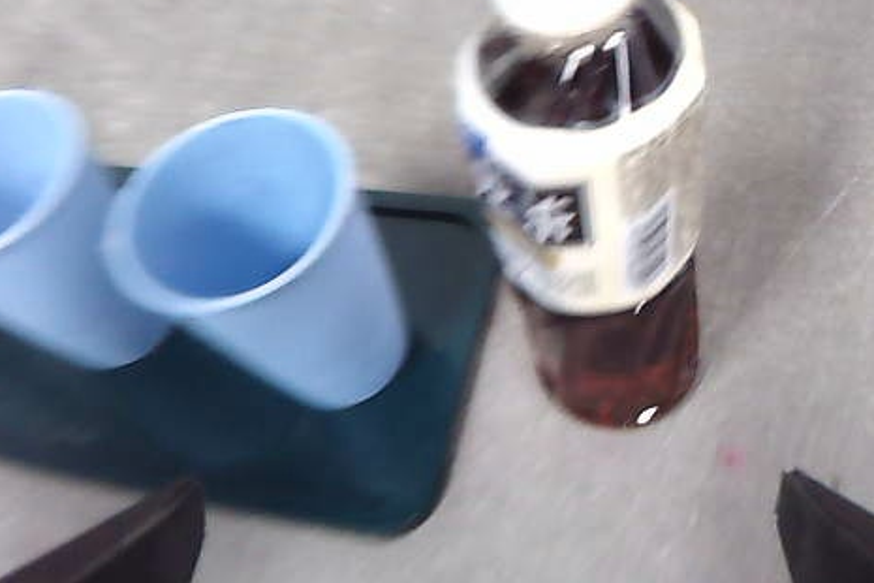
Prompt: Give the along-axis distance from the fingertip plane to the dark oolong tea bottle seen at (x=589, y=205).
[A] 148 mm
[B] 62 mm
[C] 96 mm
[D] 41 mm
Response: [C]

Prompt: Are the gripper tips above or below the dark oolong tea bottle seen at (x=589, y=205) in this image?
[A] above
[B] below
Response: [B]

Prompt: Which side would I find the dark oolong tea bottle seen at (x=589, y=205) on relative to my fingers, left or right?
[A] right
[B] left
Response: [A]

